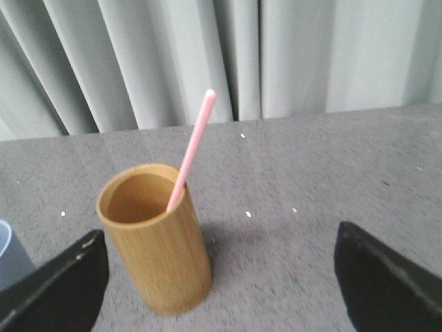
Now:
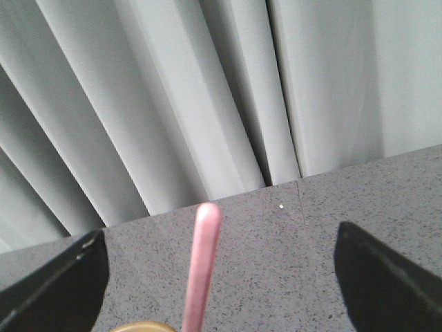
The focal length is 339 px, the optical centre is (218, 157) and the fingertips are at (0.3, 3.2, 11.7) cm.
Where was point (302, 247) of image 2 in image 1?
[251, 162]
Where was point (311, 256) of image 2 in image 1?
[255, 167]
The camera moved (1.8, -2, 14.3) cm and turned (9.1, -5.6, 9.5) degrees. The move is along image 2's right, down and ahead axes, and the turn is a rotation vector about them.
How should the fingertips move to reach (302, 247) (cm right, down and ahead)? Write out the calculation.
In image 1: (251, 162)
Lens distortion: small
Without the rotation = (251, 162) rotated by (-9.1, 5.6, -9.5) degrees = (290, 208)
Disparity in y = 208 − 247 = -39 px
Pixels from centre = 208 − 157 = 51 px
Depth = (focal length × move down − pixels from centre × move ahead) / disparity = (339 × (-2) − 51 × 14.3) / (-39) = (-678 − 729.3) / (-39) = -1407.3 / (-39) = 36.1 cm
Right of the camera ≈ 8.8 cm
Down from the camera ≈ 9.5 cm
From the fingertips = (right, down, depth) − fingertips = (8.8, 9.5, 36.1) − (0.3, 3.2, 11.7) = (8.5, 6.3, 24.4) cm
Is that point where the fingertips would close? no
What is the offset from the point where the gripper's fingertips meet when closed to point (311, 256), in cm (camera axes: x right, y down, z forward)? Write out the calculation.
In image 1: (255, 167)
Lens distortion: small
Without the rotation = (255, 167) rotated by (-9.1, 5.6, -9.5) degrees = (296, 213)
Disparity in y = 213 − 256 = -43 px
Pixels from centre = 213 − 157 = 56 px
Depth = (focal length × move down − pixels from centre × move ahead) / disparity = (339 × (-2) − 56 × 14.3) / (-43) = (-678 − 800.8) / (-43) = -1478.8 / (-43) = 34.4 cm
Right of the camera ≈ 9.3 cm
Down from the camera ≈ 9.9 cm
From the fingertips = (right, down, depth) − fingertips = (9.3, 9.9, 34.4) − (0.3, 3.2, 11.7) = (9.0, 6.7, 22.7) cm
Is that point where the fingertips would close? no
